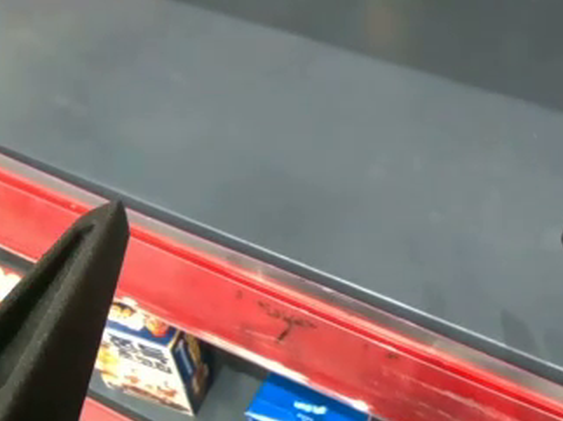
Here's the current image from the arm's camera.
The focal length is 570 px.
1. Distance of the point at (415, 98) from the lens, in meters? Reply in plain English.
The distance from the camera to the point at (415, 98) is 0.332 m.
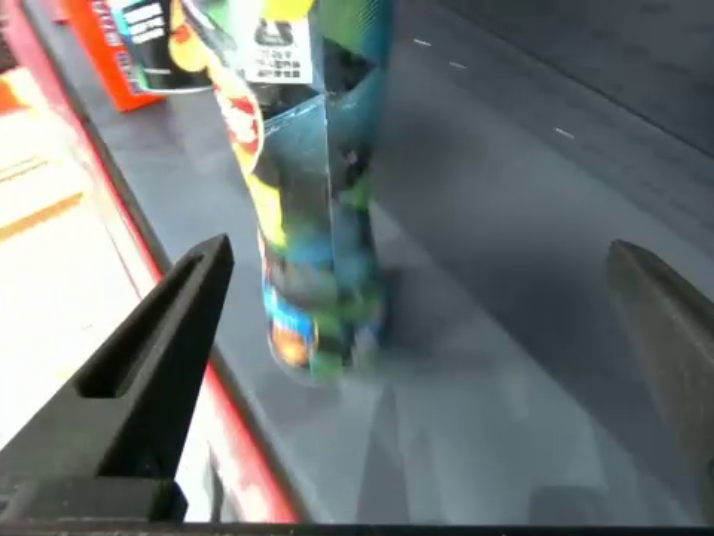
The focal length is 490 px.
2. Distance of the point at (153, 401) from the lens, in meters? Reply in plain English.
The distance from the camera to the point at (153, 401) is 0.083 m.
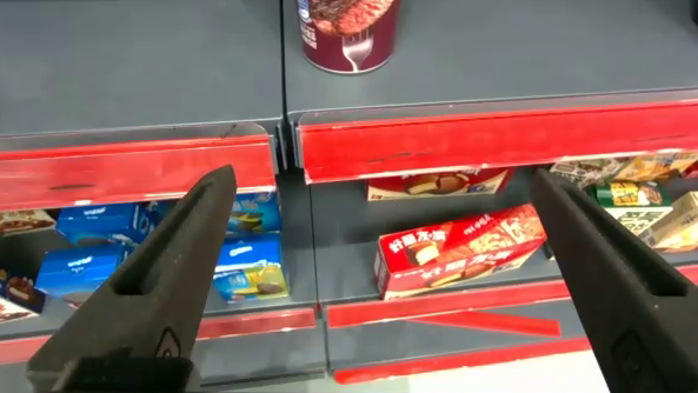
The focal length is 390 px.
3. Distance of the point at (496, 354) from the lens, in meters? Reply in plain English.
The distance from the camera to the point at (496, 354) is 0.830 m.
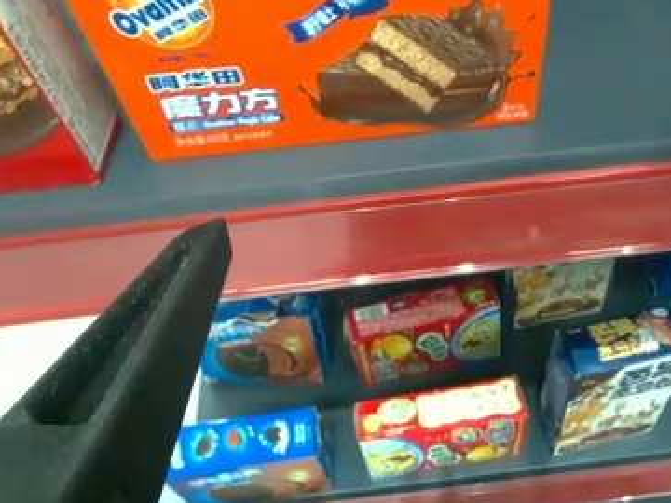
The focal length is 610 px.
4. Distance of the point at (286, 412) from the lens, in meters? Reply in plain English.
The distance from the camera to the point at (286, 412) is 0.533 m.
